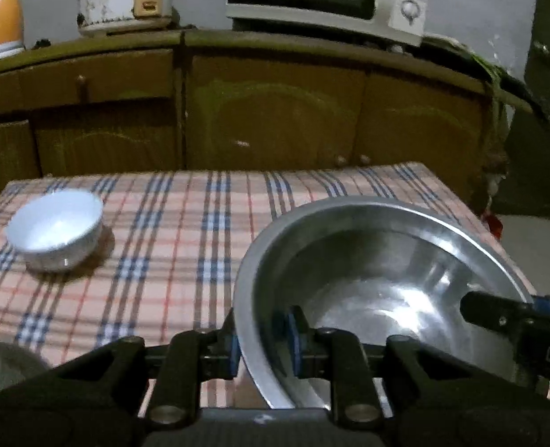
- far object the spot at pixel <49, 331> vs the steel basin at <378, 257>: spot at pixel <49, 331>
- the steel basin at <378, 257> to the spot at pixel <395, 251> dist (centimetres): 1.2
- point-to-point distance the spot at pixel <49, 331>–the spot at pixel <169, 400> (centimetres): 31.6
